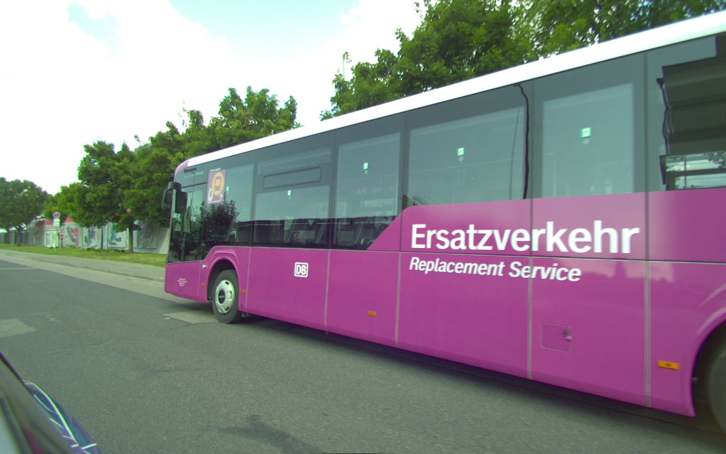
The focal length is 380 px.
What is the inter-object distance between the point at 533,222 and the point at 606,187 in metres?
0.63

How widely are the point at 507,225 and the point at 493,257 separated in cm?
32

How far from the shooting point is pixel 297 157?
5.94m

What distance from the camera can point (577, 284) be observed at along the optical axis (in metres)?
3.17

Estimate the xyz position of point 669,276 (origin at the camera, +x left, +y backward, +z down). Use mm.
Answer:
(-2324, -2805, 367)

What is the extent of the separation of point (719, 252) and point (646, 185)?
24.7 inches

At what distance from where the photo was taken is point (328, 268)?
510 cm

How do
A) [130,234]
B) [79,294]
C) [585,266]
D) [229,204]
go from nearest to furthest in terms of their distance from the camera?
[585,266], [229,204], [79,294], [130,234]

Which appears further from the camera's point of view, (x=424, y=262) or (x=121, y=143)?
(x=121, y=143)

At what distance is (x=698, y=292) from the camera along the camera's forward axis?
106 inches

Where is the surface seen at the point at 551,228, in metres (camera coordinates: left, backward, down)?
(-1.72, -3.36, 0.02)

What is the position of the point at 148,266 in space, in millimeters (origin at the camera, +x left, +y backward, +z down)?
(11085, -19989, 2101)

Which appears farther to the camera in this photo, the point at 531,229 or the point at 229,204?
the point at 229,204

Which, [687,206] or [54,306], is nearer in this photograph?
[687,206]

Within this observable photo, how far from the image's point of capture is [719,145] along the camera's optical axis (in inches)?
172

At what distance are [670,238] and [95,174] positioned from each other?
108 feet

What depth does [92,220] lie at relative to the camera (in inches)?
1124

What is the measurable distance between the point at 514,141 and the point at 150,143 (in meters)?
24.6

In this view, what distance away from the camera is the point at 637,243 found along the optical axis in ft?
9.65

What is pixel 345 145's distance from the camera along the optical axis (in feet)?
17.3

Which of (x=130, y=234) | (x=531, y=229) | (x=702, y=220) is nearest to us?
(x=702, y=220)

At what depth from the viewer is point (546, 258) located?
3358 mm

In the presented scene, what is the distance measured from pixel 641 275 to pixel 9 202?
75701 mm
